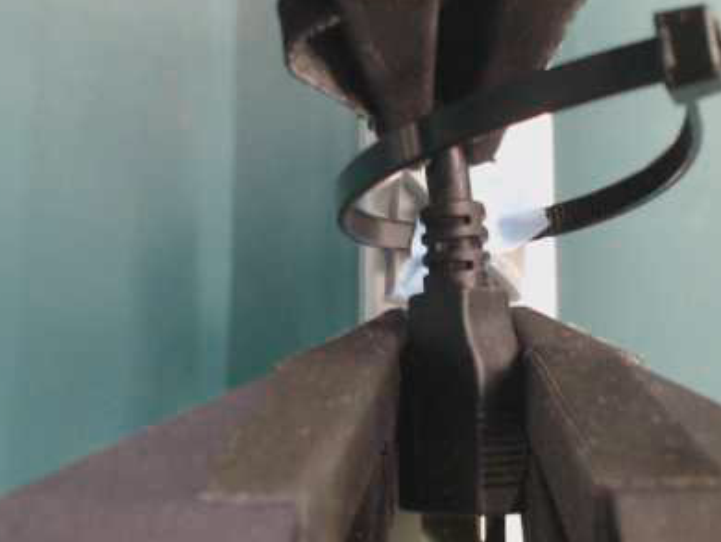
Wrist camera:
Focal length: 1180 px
Prompt: Could you check if point (562, 378) is closer to the camera than 0.08 meters?
Response: no

Prompt: What distance separates point (23, 39) from the camera? Use a full sentence.
Response: From the viewpoint of this photo, point (23, 39) is 0.211 meters away.

Prompt: camera to point (403, 119) longer than camera to point (289, 13)?
Response: yes

Prompt: How far does point (601, 89) sit from point (400, 54)? Use a full sentence.
Response: The straight-line distance between point (400, 54) and point (601, 89) is 0.025 meters.

Prompt: is point (601, 89) further away than 0.05 meters from cam
Response: yes

Prompt: What distance separates point (159, 172) from the camera? Use a full sentence.
Response: Point (159, 172) sits 0.208 meters from the camera.

Prompt: 0.3 meters — is point (400, 54) closer than that to the camera?
Response: yes

